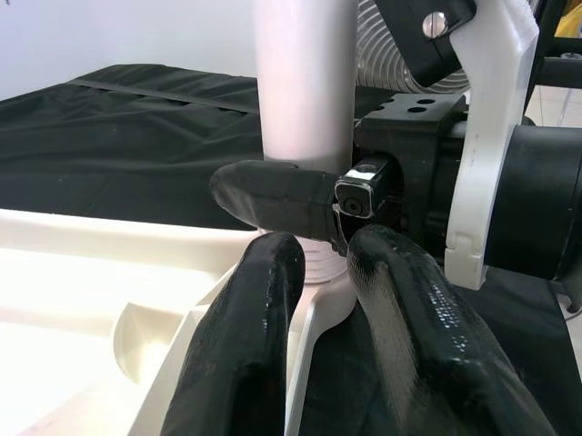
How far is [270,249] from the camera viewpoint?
0.085 m

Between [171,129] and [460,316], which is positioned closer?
[460,316]

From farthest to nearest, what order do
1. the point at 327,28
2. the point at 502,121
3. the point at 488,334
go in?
the point at 327,28, the point at 502,121, the point at 488,334

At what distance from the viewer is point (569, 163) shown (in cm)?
9.1

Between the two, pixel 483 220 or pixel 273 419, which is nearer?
pixel 273 419

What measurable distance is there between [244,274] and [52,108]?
1.749 ft

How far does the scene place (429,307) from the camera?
0.062 meters

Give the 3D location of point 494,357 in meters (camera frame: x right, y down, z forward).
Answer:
(0.033, 0.022, 0.058)

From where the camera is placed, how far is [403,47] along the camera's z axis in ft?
0.322

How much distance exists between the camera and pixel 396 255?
0.075m

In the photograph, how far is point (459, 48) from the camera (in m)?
0.088

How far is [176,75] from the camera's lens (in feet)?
1.850

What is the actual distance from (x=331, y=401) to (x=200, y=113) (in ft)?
1.236

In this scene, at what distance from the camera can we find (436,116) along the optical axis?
0.345 feet

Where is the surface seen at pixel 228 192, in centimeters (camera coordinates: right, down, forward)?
(-2.4, -1.1, 14.5)

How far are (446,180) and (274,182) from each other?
0.057m

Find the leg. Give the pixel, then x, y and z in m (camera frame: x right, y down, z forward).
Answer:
(306,92), at (0.006, -0.046, 0.130)
